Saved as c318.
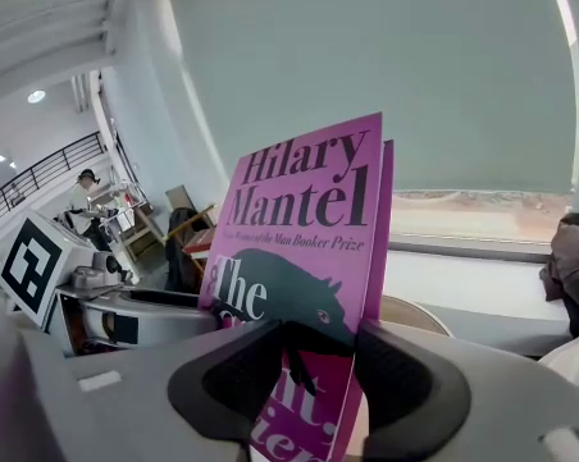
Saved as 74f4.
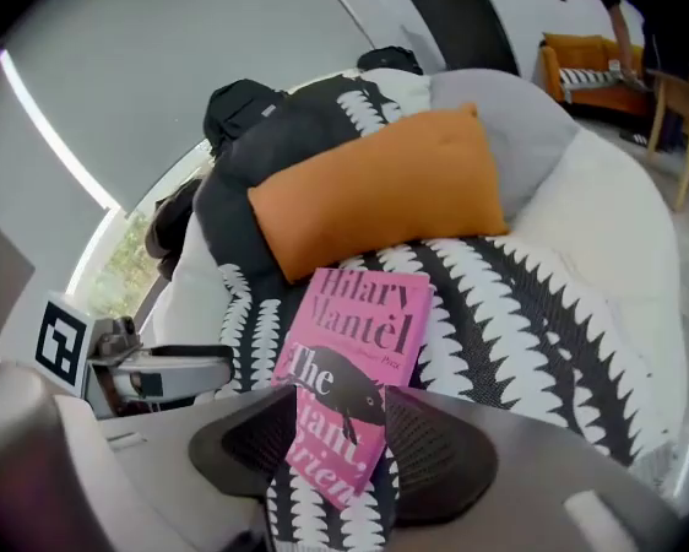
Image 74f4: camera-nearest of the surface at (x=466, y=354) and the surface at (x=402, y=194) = surface at (x=466, y=354)
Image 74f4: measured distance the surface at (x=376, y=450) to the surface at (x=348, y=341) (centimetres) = 10.6
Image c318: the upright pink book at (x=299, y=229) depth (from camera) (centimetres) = 11.9
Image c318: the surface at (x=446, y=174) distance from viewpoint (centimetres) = 49.3
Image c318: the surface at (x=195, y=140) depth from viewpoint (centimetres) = 117.3
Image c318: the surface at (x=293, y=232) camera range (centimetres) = 12.1
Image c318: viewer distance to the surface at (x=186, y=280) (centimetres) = 127.6
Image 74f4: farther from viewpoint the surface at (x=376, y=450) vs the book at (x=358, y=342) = book at (x=358, y=342)
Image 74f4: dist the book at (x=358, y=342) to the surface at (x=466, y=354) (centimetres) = 10.1
